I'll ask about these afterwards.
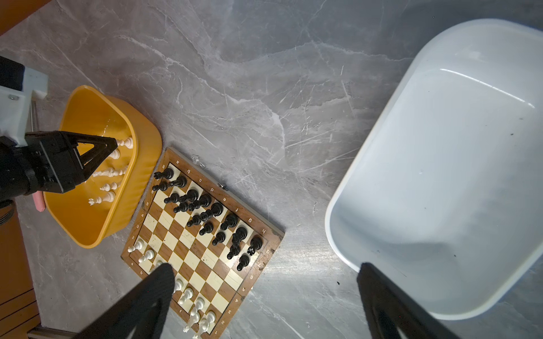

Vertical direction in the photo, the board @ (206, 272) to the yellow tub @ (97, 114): up.
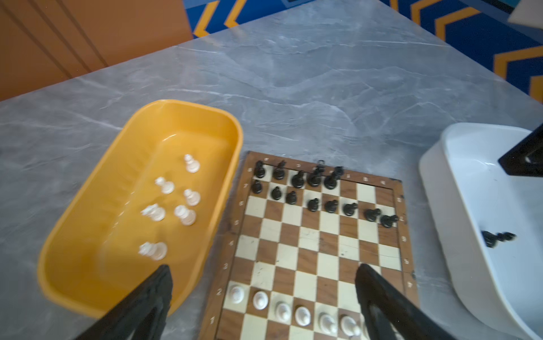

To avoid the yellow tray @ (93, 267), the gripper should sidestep right.
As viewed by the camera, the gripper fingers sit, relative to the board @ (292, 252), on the left.
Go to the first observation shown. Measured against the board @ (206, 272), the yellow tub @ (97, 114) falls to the left in the image.
